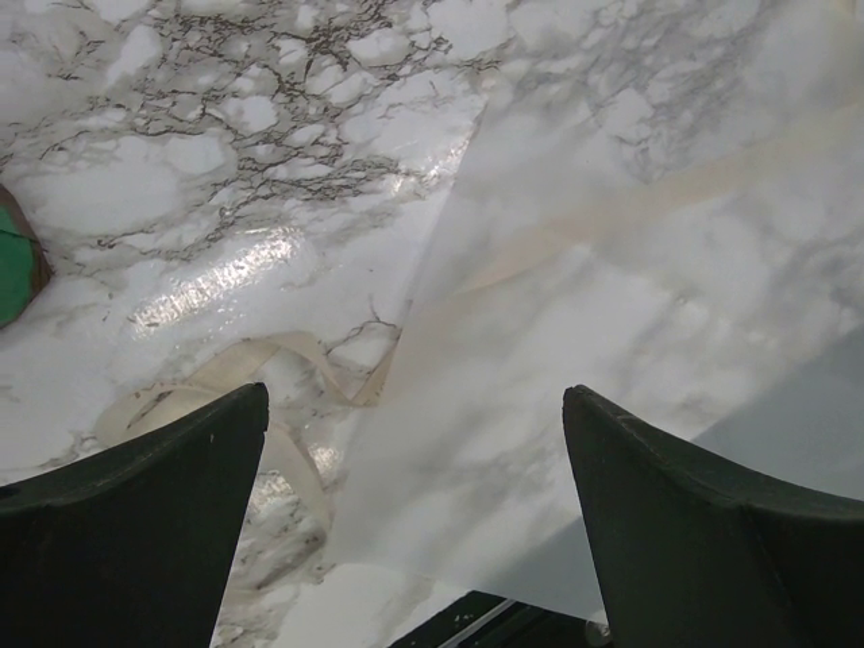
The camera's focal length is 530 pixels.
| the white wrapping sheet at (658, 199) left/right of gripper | Right |
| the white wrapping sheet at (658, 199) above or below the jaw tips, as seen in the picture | Above |
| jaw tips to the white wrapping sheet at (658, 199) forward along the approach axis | 0.256 metres |
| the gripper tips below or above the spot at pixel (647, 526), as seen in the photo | Above |
